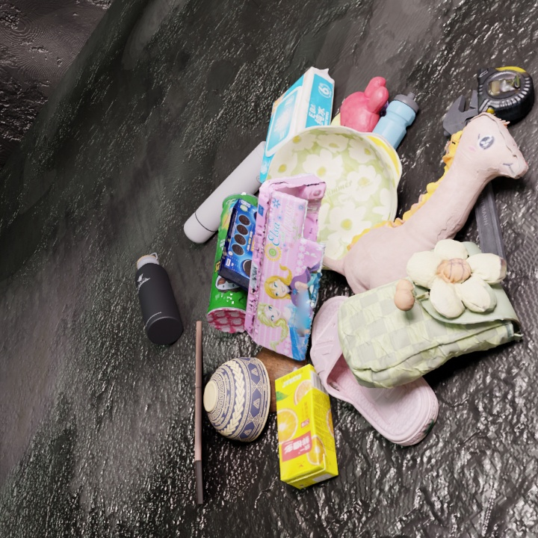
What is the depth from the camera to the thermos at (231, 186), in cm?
119.4
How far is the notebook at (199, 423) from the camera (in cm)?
95.5
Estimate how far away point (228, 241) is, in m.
1.033
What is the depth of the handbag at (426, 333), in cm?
69.1
